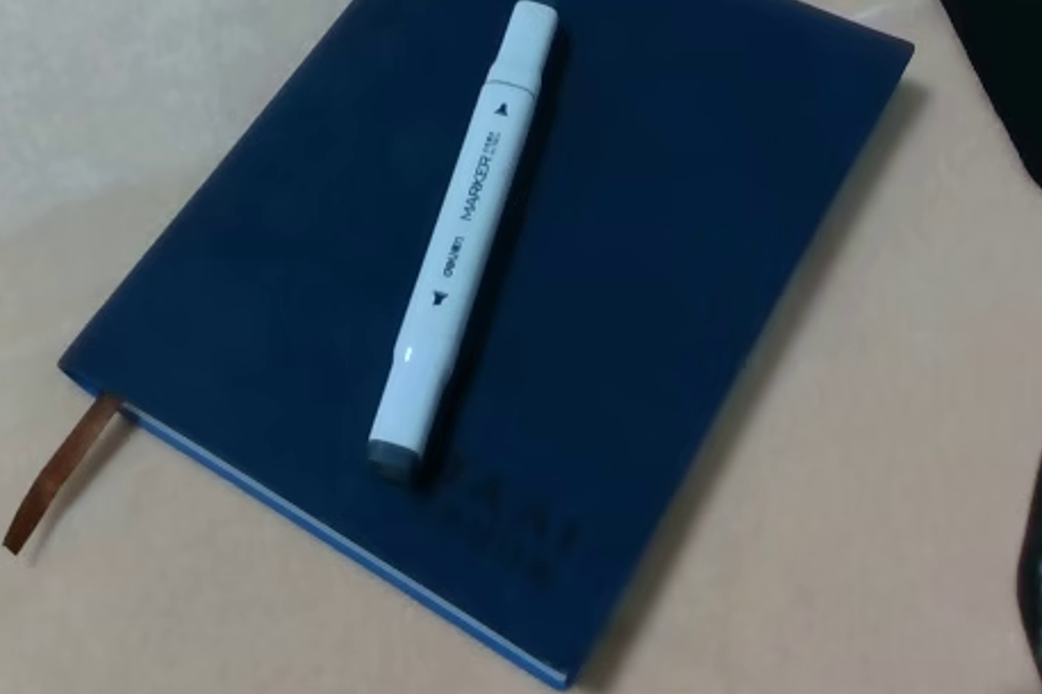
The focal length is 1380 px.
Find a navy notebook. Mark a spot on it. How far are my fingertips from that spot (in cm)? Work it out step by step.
Where the fingertips would meet: pixel (432, 531), depth: about 12.4 cm
Navy notebook: pixel (708, 105), depth: about 39.6 cm
Forward = object depth - fingertip depth = 39.6 - 12.4 = 27.2 cm
Right of the fingertips: about 8.7 cm
Down from the fingertips: about -5.6 cm
Total distance = sqrt(forward^2 + right^2 + down^2) = sqrt(27.2^2 + 8.7^2 + (-5.6)^2) = 29.1 cm
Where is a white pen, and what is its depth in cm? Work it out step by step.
Location: (435, 321)
Edges: (436, 230), (490, 247)
Size in pixels = sqrt((490 - 436)^2 + (247 - 230)^2) = 57 px
Actual size: about 1.5 cm
Depth = focal length * actual size / size in pixels = 1380 * 1.5 / 57 = 36.3 cm
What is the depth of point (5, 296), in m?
0.378
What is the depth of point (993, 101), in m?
0.407
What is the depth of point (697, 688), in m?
0.324
